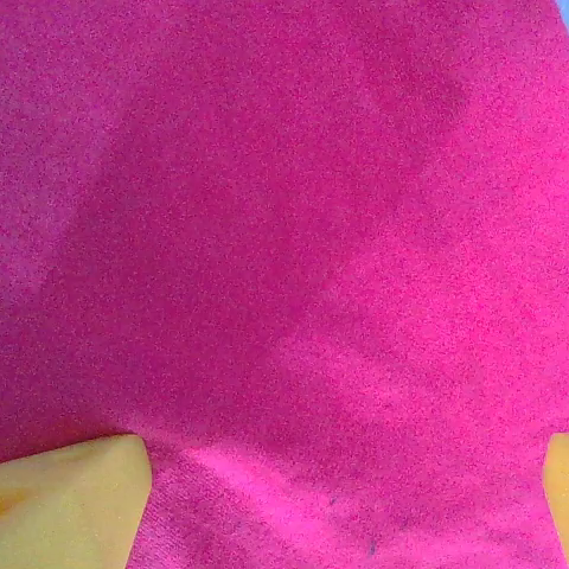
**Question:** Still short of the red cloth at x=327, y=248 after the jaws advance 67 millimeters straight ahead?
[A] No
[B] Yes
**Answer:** [A]

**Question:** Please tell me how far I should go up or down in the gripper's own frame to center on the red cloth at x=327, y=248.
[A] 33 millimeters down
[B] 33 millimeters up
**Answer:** [B]

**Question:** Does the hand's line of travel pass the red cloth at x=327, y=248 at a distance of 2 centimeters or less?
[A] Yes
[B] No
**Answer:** [B]

